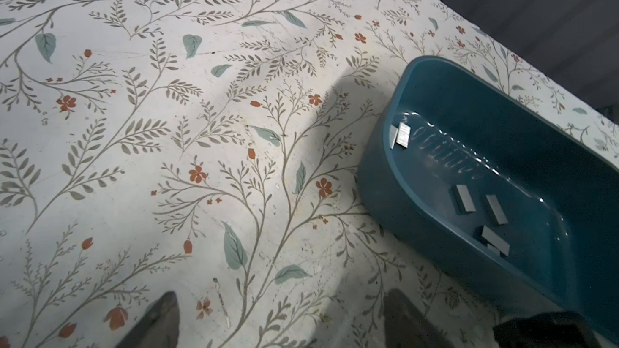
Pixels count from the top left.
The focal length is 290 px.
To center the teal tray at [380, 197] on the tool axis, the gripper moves 0.077 metres to the right and 0.044 metres down.
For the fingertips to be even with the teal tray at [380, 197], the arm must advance 0.114 metres.
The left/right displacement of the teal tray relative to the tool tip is 0.077 metres to the right.
